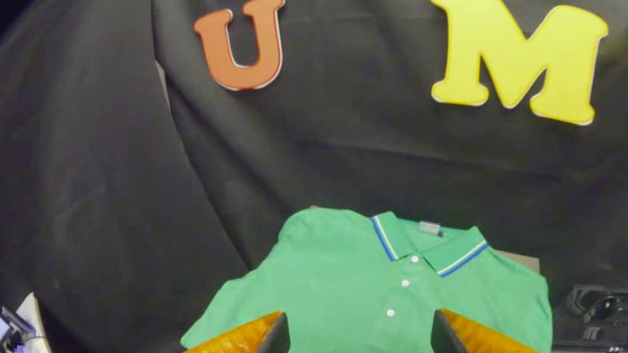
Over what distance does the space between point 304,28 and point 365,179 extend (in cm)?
49.1

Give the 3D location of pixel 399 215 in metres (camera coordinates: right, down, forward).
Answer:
(0.248, 0.131, 0.791)

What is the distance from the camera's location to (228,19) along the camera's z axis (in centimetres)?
62.5

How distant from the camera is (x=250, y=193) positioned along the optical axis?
100.7 centimetres

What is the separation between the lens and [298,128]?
762 millimetres

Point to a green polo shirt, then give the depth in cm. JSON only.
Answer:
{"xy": [359, 308], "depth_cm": 26.8}

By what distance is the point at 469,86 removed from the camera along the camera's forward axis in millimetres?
483

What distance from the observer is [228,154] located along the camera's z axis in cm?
94.2

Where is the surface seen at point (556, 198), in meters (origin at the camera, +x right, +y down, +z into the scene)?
(0.621, 0.045, 0.524)

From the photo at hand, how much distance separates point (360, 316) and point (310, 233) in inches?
6.37

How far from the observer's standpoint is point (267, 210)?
1.027 m

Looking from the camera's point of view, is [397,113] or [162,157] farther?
[162,157]

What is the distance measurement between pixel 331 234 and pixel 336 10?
0.537m

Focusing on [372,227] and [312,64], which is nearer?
[372,227]

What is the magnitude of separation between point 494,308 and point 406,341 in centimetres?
11.2

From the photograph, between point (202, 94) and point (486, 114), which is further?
point (202, 94)

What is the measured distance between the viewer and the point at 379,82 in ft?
1.915

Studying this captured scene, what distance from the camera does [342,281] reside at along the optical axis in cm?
30.6
